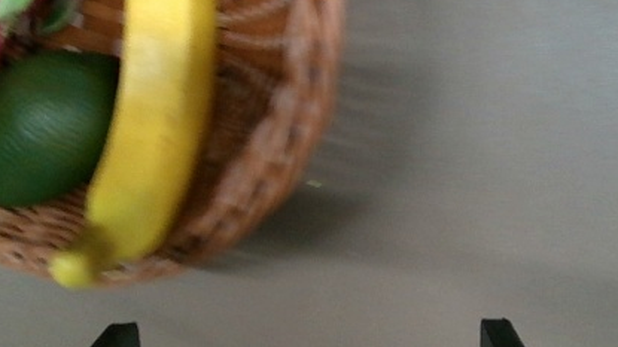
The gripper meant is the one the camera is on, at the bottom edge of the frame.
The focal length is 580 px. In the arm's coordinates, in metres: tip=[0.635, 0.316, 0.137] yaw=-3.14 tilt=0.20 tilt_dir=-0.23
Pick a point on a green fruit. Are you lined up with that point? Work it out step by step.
Green fruit: at (29, 146)
Where the gripper would land: (376, 218)
Error right in the image ≈ -0.143 m
Error up in the image ≈ 0.044 m
Image right, in the arm's axes = (cos(yaw), sin(yaw)) = (cos(-3.14), sin(-3.14)) = (-1.000, -0.002)
Image up, in the arm's axes = (-sin(yaw), cos(yaw)) = (0.002, -1.000)
Move = error right × image right + error up × image up = -0.143 × (-1.000, -0.002) + 0.044 × (0.002, -1.000) = (0.143, -0.044) m
Target = tip + move = (0.635, 0.316) + (0.143, -0.044) = (0.778, 0.272) m
Distance to move = √(0.143² + (-0.044)²) = 0.150 m
Lined up (within 0.02 m)? 0.150 ≥ 0.02, so no
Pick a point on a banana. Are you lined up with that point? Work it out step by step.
Banana: at (139, 188)
Where the gripper would land: (376, 218)
Error right in the image ≈ -0.091 m
Error up in the image ≈ 0.027 m
Image right, in the arm's axes = (cos(yaw), sin(yaw)) = (cos(-3.14), sin(-3.14)) = (-1.000, -0.002)
Image up, in the arm's axes = (-sin(yaw), cos(yaw)) = (0.002, -1.000)
Move = error right × image right + error up × image up = -0.091 × (-1.000, -0.002) + 0.027 × (0.002, -1.000) = (0.091, -0.027) m
Target = tip + move = (0.635, 0.316) + (0.091, -0.027) = (0.726, 0.289) m
Distance to move = √(0.091² + (-0.027)²) = 0.095 m
Lined up (within 0.02 m)? 0.095 ≥ 0.02, so no
